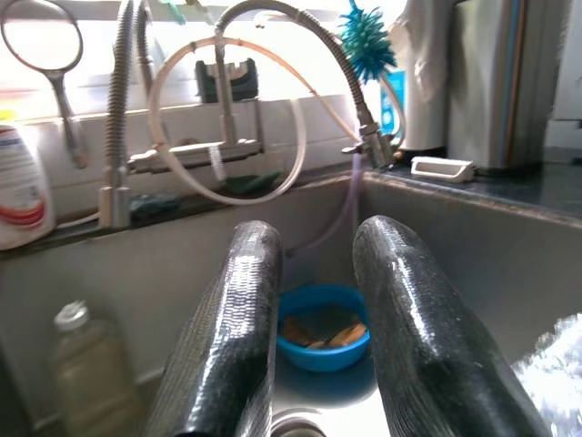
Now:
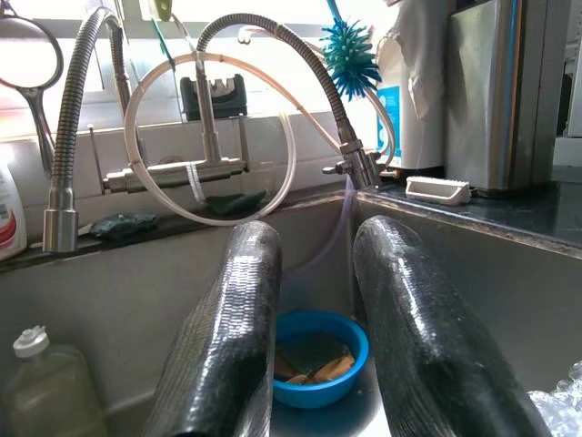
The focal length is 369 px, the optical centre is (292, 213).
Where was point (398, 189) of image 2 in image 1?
[403, 169]
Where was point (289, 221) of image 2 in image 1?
[300, 200]
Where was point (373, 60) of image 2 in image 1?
[390, 46]
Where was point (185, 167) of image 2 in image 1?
[207, 149]
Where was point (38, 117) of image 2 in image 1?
[61, 100]
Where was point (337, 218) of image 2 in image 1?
[345, 197]
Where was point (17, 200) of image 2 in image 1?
[46, 181]
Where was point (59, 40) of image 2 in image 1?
[79, 22]
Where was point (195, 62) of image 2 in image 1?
[215, 45]
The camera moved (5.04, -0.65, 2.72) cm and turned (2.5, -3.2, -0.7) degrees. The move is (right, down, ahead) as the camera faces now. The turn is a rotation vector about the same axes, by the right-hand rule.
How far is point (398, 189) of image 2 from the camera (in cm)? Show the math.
In image 1: (403, 169)
Lens distortion: small
Corrected for the turn = (403, 169) rotated by (-2.5, 3.2, 0.7) degrees = (426, 186)
Disparity in x = 426 − 398 = 28 px
Pixels from centre = 426 − 292 = 134 px
Depth = (focal length × move right − pixels from centre × move ahead) / disparity = (369 × 5.04 − 134 × 2.72) / 28 = (1859.76 − 364.48) / 28 = 1495.28 / 28 = 53.4 cm
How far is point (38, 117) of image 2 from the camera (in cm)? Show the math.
In image 1: (61, 100)
Lens distortion: small
Corrected for the turn = (61, 100) rotated by (-2.5, 3.2, 0.7) degrees = (93, 118)
Disparity in x = 93 − 38 = 55 px
Pixels from centre = 93 − 292 = -199 px
Depth = (focal length × move right − pixels from centre × move ahead) / disparity = (369 × 5.04 − (-199) × 2.72) / 55 = (1859.76 − (-541.28)) / 55 = 2401.04 / 55 = 43.7 cm
